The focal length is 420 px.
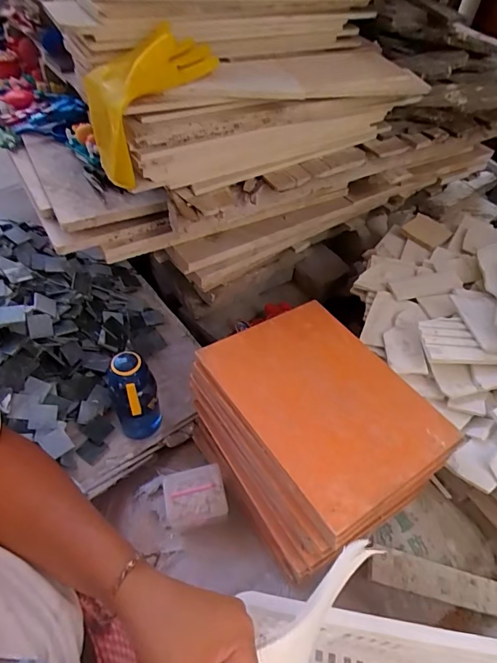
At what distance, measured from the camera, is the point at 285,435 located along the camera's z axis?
2.062ft

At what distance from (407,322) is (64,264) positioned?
0.81 m

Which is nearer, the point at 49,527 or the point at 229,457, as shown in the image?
the point at 49,527

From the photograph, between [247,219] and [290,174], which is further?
[247,219]

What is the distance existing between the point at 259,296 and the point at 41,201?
66.1cm

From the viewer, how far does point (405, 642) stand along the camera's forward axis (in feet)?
1.69

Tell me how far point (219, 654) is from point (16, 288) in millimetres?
840

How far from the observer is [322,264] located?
1.25 metres

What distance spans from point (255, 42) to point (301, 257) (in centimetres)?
57.7

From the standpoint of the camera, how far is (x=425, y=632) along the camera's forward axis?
1.681ft

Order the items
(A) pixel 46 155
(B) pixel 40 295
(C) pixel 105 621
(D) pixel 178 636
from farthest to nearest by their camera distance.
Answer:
(B) pixel 40 295 > (A) pixel 46 155 > (C) pixel 105 621 > (D) pixel 178 636

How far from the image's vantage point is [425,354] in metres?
0.79

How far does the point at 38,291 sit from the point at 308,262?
707 mm

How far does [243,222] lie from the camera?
96.8 centimetres

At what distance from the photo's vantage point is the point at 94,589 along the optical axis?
31.6cm

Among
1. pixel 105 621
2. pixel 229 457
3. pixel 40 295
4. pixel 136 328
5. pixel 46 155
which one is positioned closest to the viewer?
pixel 105 621

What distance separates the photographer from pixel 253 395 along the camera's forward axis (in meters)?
0.68

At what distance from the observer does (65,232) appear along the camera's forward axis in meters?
0.77

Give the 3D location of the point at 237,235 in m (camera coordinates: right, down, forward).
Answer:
(-0.023, -0.213, 0.943)

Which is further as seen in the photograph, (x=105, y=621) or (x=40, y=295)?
(x=40, y=295)

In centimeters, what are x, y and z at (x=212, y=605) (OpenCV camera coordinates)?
(-2.6, 19.8, 30.5)

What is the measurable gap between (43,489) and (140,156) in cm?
48.5

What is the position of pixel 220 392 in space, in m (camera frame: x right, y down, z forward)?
(-0.044, 0.096, 0.671)
